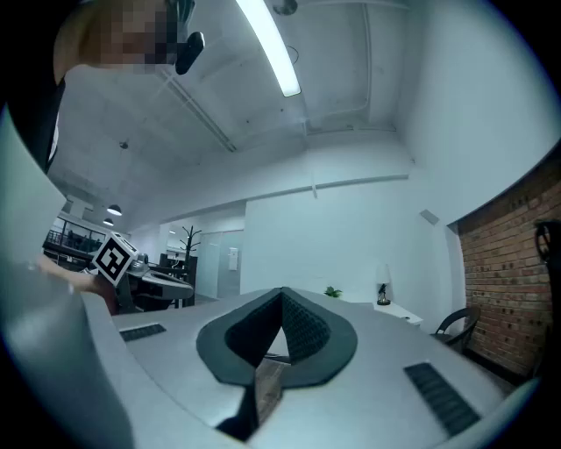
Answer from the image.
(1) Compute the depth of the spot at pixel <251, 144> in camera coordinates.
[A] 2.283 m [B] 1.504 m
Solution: [A]
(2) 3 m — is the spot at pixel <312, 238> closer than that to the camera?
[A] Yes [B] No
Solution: [A]
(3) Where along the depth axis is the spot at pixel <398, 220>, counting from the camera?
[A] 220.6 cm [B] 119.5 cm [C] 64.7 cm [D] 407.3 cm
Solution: [B]
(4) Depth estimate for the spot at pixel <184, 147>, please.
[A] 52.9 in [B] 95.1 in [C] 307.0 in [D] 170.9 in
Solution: [B]
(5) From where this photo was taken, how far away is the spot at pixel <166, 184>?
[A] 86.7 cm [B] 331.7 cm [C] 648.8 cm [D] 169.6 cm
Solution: [B]
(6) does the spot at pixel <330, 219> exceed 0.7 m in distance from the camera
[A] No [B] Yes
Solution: [B]
